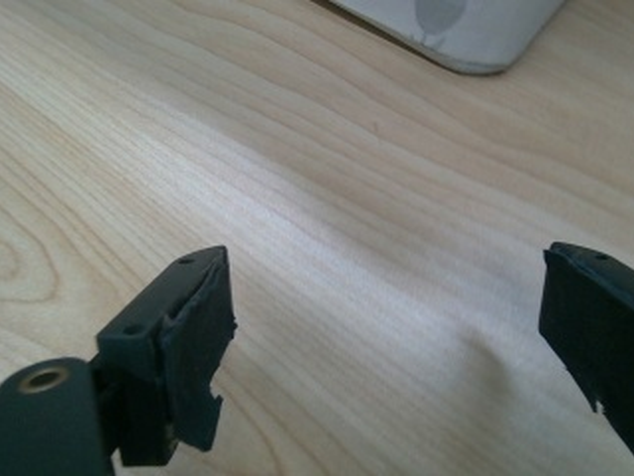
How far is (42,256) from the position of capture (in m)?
0.13

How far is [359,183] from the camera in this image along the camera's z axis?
14.0cm

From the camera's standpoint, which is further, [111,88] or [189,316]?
[111,88]

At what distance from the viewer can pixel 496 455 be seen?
0.337ft

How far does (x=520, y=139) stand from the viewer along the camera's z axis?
0.484 ft

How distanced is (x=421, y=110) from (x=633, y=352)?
0.11m

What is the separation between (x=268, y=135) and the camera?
5.86 inches

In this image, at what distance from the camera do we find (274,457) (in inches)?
4.11

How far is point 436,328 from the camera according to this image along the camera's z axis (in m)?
0.12

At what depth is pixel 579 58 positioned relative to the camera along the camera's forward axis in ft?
0.55

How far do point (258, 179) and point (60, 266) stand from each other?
62mm

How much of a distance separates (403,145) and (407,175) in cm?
1.2

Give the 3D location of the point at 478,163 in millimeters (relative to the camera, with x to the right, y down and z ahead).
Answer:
(55, -25, 143)

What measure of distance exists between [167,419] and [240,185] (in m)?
0.09

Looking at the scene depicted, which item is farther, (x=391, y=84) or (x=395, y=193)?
(x=391, y=84)

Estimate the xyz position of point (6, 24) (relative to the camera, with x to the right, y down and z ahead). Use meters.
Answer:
(-0.119, -0.082, 0.176)
